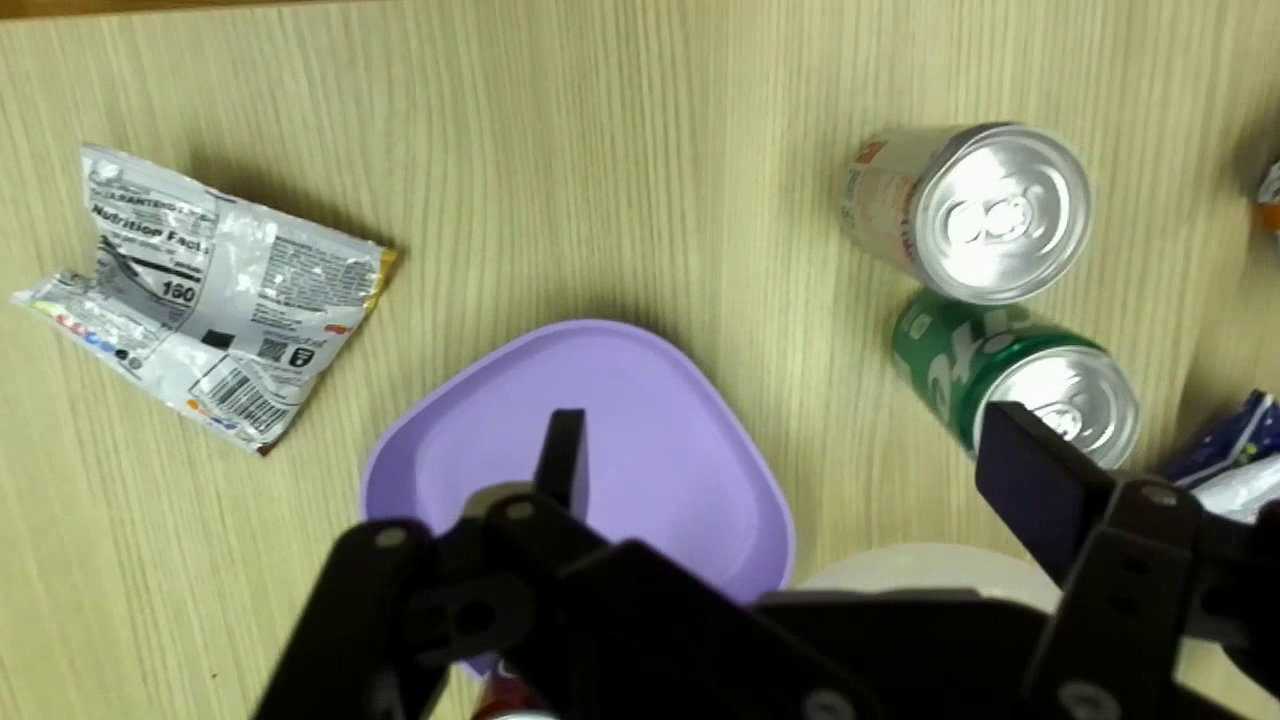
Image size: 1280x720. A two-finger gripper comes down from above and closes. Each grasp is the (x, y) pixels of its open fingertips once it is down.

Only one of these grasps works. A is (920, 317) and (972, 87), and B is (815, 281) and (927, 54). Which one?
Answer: A

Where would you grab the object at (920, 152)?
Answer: [[930, 317], [1004, 94]]

